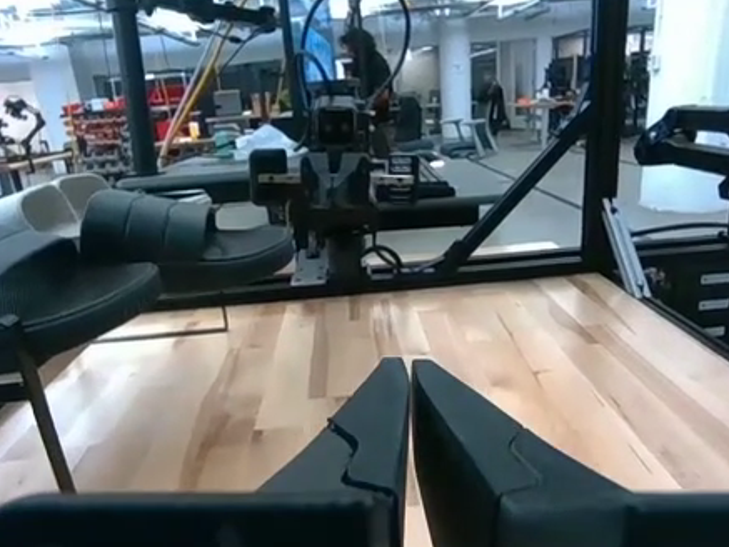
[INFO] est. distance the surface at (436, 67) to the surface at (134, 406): 360 cm
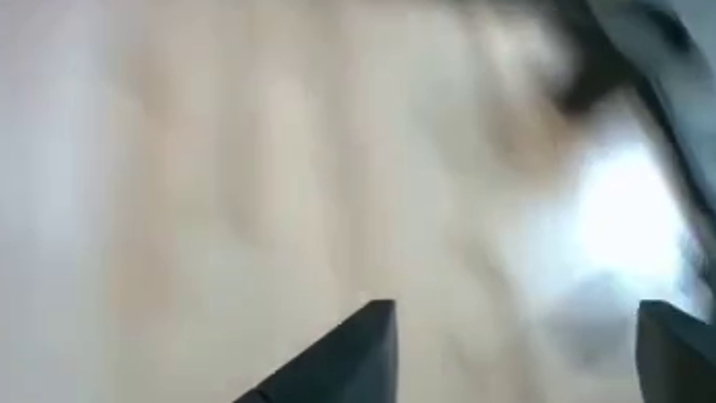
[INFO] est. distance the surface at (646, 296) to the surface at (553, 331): 11 cm
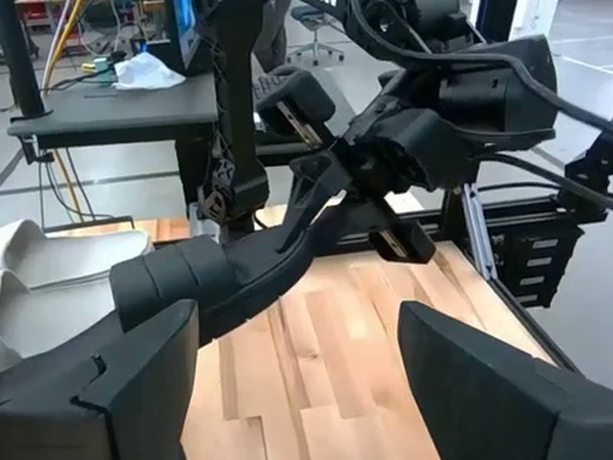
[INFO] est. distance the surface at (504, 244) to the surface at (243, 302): 65 cm
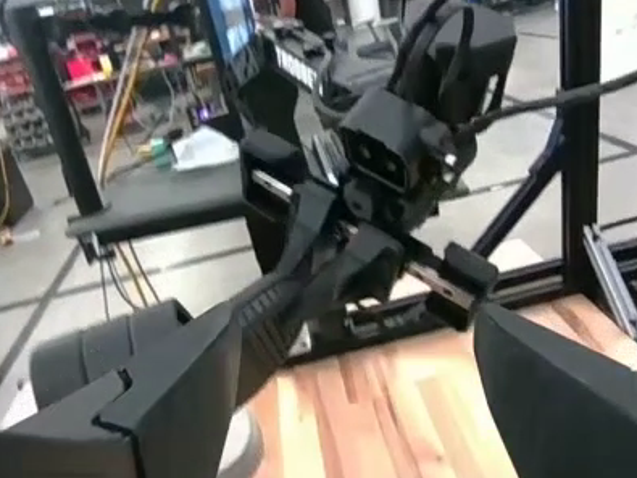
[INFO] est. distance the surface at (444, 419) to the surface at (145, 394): 60 cm
